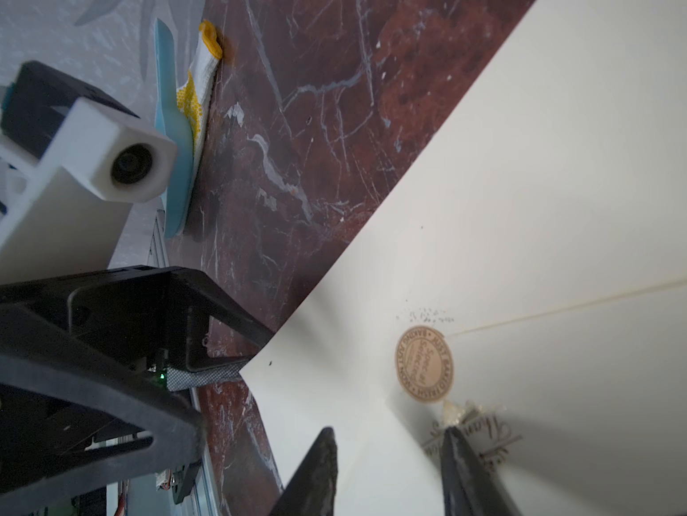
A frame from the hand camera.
Looking through the wrist camera, on which side of the gripper would you not find the envelope: right or left? -> Left.
If the envelope were knocked straight sideways toward the farther of the photo's left and right edges, which edge would it head for, right or left? -> Left.
